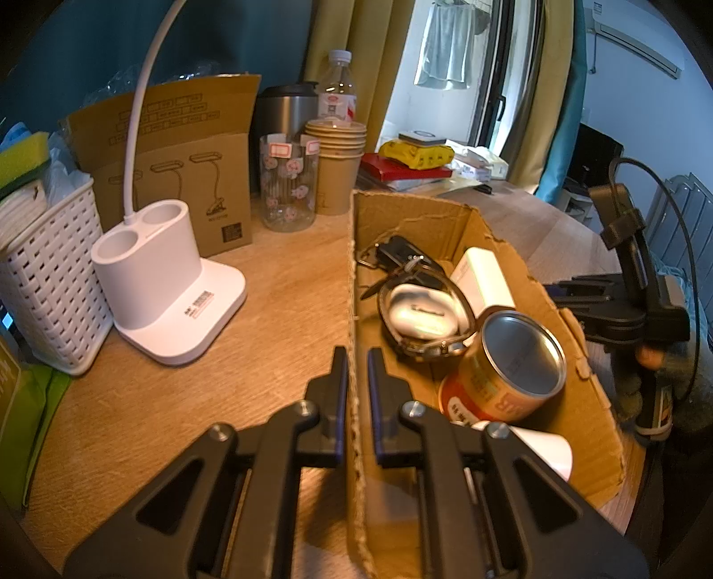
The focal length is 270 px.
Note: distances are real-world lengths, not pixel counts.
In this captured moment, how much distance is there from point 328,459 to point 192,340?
0.138 meters

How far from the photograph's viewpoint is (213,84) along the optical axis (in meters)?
0.140

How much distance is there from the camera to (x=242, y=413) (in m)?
0.139

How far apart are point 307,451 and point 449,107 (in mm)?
2138

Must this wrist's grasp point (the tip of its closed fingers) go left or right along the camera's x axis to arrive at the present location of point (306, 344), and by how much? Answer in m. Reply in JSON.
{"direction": "left", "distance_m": 0.034}

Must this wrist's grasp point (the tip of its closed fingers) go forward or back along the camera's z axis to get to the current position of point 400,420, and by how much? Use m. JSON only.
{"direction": "back", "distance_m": 0.056}

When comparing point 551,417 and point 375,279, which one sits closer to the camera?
point 551,417

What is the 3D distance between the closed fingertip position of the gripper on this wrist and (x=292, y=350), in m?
0.066

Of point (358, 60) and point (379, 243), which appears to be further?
point (358, 60)

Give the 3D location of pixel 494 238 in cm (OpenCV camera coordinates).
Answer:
(11.9, -4.1, 20.7)

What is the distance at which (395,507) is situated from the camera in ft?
0.346

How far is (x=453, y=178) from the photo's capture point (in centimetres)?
50.6

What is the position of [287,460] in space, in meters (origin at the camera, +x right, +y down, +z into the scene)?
(-0.017, 0.043, 0.057)

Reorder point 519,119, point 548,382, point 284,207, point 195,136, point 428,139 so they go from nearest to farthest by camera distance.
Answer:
point 548,382 → point 195,136 → point 284,207 → point 428,139 → point 519,119

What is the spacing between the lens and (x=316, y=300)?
221mm

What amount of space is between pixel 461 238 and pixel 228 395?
251 millimetres

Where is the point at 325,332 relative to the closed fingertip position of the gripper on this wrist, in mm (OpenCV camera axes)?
(-22, -2, 67)

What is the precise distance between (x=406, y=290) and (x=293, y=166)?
0.166 metres

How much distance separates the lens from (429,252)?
27.4 cm

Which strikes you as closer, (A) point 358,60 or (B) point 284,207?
(B) point 284,207

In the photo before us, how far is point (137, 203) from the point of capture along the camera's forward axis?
0.556 ft

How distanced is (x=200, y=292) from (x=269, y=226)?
0.132 m

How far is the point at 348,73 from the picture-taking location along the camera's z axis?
1.006 ft

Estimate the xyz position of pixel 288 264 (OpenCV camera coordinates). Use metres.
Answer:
(-0.064, -0.022, 0.254)

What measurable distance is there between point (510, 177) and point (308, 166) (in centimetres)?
114.1

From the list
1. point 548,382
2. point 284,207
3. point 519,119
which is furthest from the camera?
point 519,119

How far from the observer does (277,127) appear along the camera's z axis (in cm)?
28.7
